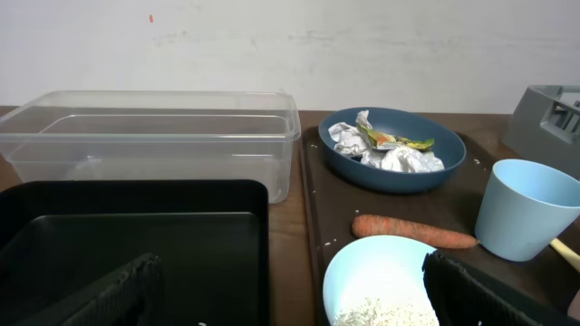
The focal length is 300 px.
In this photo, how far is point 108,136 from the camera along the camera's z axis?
11.45 inches

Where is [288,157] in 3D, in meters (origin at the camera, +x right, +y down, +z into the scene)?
(-0.004, -0.007, 0.322)

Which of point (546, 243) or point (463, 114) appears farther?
point (463, 114)

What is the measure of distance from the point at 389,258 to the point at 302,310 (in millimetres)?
87

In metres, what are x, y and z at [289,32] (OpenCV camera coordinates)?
(-0.005, -0.240, 0.535)

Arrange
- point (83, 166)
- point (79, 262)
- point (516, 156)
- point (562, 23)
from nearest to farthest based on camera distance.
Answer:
point (79, 262) → point (83, 166) → point (516, 156) → point (562, 23)

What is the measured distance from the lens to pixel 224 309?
0.798 ft

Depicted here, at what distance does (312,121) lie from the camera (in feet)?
1.864

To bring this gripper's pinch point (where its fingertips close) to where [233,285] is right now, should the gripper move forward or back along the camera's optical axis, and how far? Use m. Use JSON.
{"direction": "forward", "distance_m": 0.167}

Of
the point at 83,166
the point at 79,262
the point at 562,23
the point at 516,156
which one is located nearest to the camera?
the point at 79,262

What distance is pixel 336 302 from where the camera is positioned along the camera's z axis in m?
0.236

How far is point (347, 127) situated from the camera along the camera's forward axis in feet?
1.513

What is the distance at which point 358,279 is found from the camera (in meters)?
0.254

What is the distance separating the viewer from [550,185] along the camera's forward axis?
11.37 inches

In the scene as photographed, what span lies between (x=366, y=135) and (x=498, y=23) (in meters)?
0.376

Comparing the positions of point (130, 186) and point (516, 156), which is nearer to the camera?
point (130, 186)

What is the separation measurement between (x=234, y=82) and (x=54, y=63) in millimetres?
333

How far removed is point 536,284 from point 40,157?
1.659 feet

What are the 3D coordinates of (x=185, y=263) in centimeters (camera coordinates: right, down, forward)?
(-10.2, 9.6, 27.9)

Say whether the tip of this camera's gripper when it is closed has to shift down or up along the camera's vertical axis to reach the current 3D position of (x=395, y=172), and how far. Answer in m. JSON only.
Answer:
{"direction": "up", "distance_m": 0.023}

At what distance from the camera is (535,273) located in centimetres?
28.6

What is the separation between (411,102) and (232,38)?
38.5 centimetres

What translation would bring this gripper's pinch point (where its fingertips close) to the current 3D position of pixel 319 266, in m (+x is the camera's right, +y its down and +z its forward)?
(0.027, 0.066, 0.188)

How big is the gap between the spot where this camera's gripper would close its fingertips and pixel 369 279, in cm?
18.7

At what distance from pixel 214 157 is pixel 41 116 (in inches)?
9.41

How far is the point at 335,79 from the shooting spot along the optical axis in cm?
58.6

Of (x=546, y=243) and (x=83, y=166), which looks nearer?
(x=546, y=243)
